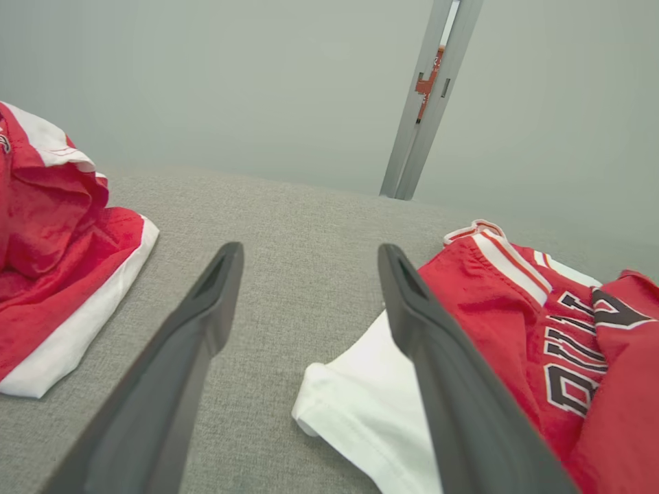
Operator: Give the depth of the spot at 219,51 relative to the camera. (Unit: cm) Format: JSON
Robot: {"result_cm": 60.2}
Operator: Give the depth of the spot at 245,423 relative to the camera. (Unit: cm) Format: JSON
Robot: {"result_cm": 18.2}
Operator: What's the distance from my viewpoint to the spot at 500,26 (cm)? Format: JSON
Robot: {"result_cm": 59.7}
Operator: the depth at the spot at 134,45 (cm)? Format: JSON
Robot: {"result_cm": 58.8}
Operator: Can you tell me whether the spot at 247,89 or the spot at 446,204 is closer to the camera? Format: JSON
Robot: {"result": "spot at 247,89"}
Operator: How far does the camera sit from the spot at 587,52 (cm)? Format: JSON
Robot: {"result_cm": 62.1}
